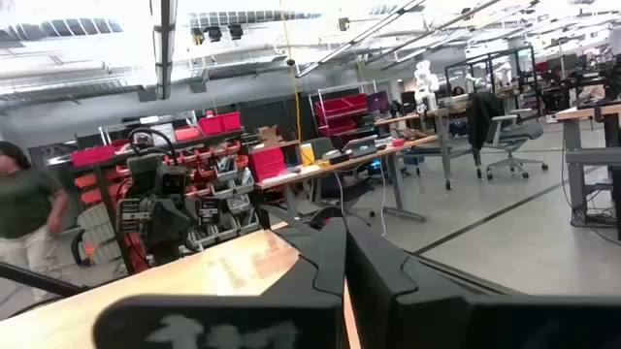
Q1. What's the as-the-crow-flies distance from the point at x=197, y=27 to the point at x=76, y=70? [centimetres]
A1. 173.6 cm.

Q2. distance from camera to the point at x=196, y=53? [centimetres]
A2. 474.0 cm.

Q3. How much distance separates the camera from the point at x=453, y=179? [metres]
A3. 4.314 m.

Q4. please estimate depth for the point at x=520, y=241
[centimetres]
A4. 225.8 cm.

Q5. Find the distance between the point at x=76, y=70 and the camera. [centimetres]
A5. 421.0 cm.

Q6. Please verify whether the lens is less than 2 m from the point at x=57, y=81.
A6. No.

